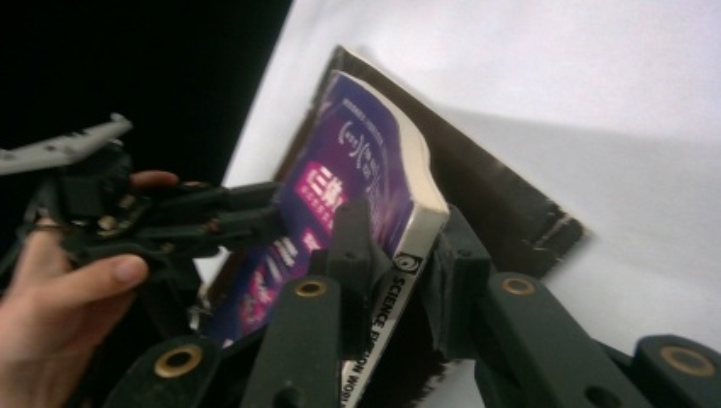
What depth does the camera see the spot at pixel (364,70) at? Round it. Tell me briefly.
The camera is 24 cm from the spot at pixel (364,70).
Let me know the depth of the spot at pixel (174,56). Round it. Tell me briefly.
Roughly 72 cm.
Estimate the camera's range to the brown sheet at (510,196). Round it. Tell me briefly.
Approximately 14 cm.
